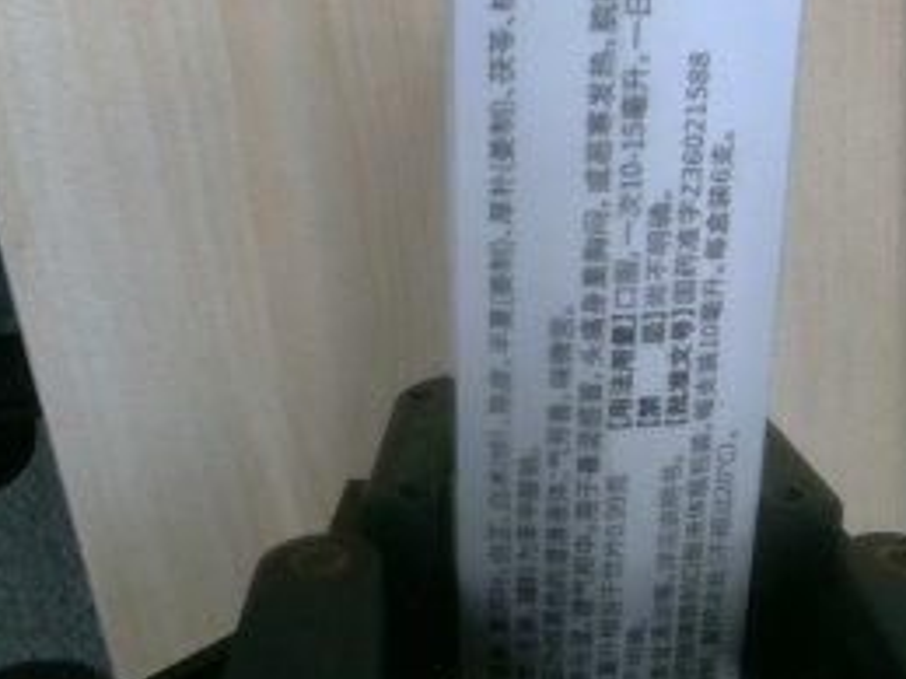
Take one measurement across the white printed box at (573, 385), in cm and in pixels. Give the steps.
True span ≈ 2.8 cm
Endpoints: (456, 385), (767, 385)
Span in the image = 767 - 456 = 311 px
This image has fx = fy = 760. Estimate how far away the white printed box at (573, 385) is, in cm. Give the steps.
Distance = focal length * true span / span in the image = 760 * 2.8 / 311 = 6.8 cm
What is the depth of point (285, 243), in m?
0.16
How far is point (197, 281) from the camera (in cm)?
15.8
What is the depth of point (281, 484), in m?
0.17
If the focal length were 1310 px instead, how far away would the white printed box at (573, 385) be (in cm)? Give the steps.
Distance = focal length * true span / span in the image = 1310 * 2.8 / 311 = 11.8 cm
